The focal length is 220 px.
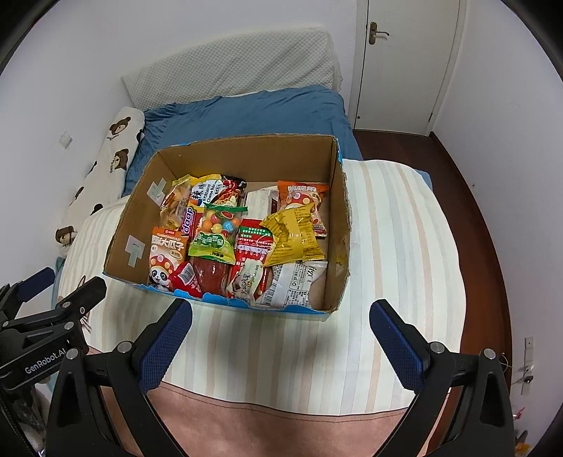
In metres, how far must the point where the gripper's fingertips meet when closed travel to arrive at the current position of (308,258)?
0.188

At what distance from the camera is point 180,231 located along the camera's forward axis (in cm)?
34.2

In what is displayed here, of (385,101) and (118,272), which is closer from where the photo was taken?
(118,272)

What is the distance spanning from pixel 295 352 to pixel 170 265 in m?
0.237

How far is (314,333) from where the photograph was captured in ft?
0.895

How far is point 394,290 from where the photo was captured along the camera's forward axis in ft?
0.884

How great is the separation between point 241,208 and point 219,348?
0.225 metres

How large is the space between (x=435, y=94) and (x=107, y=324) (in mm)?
1882

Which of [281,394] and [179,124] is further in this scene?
[179,124]

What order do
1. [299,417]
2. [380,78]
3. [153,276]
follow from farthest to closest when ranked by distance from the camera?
[380,78], [153,276], [299,417]

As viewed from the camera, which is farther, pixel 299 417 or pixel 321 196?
pixel 321 196

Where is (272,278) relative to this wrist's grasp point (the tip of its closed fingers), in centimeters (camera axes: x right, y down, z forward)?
(-1.3, 2.3, 18.4)

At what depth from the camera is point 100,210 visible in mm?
393

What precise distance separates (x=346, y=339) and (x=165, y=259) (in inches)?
12.00

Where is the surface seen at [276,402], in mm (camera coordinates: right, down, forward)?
(-6, 235, 242)

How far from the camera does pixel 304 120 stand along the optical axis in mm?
811

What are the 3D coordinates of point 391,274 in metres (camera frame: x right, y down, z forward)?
(0.160, 0.054, 0.281)

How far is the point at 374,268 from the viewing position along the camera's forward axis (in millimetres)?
291

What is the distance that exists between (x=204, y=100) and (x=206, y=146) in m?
1.191

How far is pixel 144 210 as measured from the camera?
318 millimetres

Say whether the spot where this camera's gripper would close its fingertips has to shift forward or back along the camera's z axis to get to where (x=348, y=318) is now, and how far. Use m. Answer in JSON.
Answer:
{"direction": "forward", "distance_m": 0.139}

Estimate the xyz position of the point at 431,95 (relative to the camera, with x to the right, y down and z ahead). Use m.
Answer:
(1.016, -0.952, 0.942)

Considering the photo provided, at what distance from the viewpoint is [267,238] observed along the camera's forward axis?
330 mm

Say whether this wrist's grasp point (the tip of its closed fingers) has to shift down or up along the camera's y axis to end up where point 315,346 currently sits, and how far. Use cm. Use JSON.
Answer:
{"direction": "down", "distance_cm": 11.1}

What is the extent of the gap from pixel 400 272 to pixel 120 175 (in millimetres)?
1271

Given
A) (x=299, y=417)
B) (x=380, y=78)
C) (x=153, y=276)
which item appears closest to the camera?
(x=299, y=417)

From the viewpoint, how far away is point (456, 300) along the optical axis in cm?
24.1
